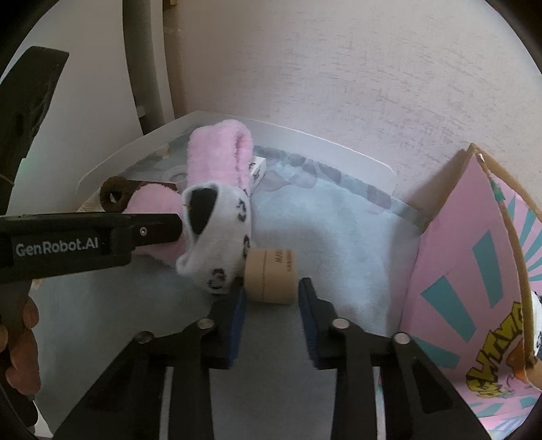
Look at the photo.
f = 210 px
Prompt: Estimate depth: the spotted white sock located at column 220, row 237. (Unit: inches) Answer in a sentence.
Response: The spotted white sock located at column 220, row 237 lies at roughly 4.5 inches from the camera.

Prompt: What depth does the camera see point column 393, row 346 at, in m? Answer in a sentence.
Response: Point column 393, row 346 is at a depth of 0.061 meters.

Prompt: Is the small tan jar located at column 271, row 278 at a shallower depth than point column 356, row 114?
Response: Yep

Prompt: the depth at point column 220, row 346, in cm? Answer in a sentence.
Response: The depth of point column 220, row 346 is 6.8 centimeters.

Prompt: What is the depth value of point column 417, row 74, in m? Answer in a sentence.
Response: Point column 417, row 74 is at a depth of 0.097 meters.

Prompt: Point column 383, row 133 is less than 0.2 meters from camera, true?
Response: Yep

